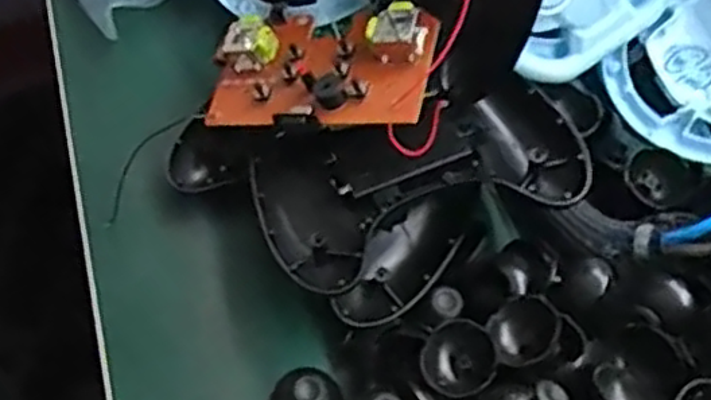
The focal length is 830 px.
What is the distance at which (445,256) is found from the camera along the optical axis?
1.097 ft

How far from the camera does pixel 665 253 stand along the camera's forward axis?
31.7 centimetres

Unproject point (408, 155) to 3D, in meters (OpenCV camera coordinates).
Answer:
(0.021, -0.017, 0.330)

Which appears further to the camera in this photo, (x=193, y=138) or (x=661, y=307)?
(x=193, y=138)

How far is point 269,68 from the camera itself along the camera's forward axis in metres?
0.35

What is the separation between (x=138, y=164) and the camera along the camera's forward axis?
1.134 feet

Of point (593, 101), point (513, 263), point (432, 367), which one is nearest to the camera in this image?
point (432, 367)

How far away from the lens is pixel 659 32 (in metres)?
0.38

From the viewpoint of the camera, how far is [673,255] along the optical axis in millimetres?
314

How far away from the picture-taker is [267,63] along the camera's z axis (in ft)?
1.14

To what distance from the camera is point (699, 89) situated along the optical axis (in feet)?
1.22

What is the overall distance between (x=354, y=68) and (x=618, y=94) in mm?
126

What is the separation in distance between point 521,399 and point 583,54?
16.2cm

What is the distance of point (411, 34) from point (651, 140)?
12.3cm

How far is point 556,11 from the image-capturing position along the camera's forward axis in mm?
361

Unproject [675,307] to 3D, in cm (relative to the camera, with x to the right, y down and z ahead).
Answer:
(11.3, 3.8, 30.1)

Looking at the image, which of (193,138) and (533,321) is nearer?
(533,321)

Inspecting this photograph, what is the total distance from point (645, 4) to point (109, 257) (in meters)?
0.26

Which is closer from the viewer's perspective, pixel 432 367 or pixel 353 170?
pixel 432 367

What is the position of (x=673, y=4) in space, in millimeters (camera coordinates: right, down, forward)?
(143, -88, 389)

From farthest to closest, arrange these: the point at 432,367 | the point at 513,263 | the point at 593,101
the point at 593,101 > the point at 513,263 > the point at 432,367

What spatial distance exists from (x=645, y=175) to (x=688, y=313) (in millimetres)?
79

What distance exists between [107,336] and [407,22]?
170mm
